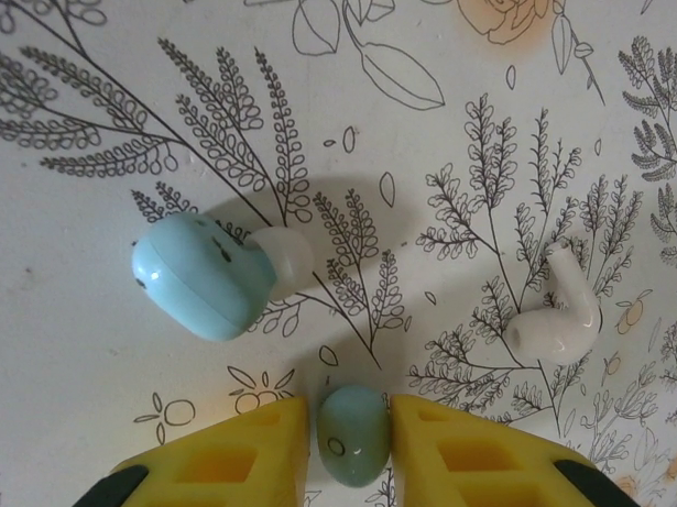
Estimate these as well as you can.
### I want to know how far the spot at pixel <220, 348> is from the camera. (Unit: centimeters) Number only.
8.0

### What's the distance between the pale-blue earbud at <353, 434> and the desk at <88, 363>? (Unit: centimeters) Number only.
5.0

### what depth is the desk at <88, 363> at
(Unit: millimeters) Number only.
70

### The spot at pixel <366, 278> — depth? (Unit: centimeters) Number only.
8.9

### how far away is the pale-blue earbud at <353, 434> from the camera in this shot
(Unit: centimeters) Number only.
8.5

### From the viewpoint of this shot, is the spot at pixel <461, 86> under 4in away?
Yes.

